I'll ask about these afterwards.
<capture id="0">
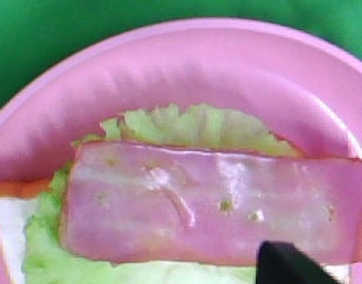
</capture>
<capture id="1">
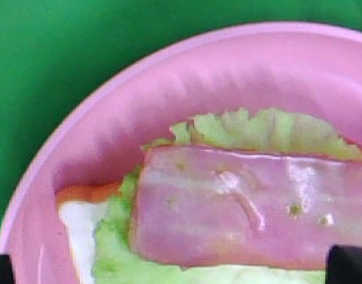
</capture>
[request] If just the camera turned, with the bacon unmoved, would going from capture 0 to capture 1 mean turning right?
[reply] no
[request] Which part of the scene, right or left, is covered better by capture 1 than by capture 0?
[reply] left
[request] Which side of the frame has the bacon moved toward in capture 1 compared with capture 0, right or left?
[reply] right
